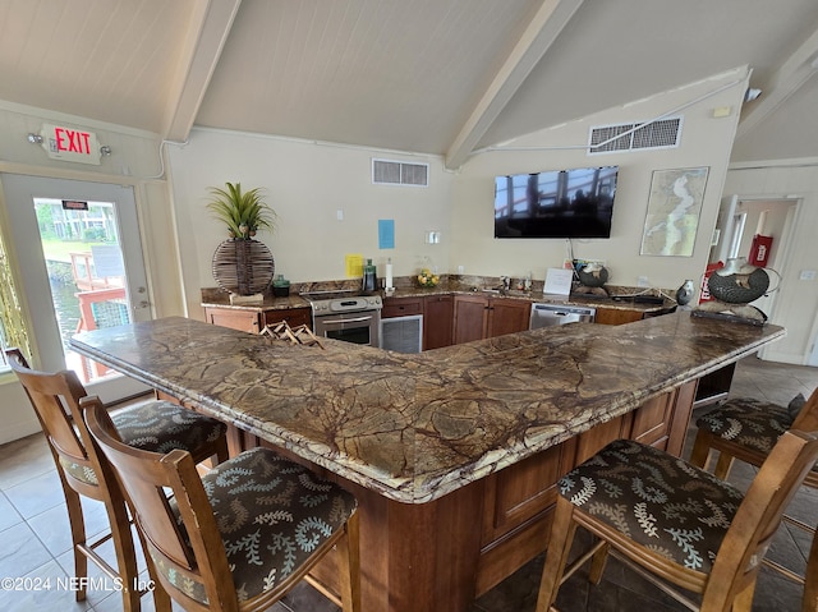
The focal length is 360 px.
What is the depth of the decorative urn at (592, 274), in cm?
373.4
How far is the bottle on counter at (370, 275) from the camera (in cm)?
410.5
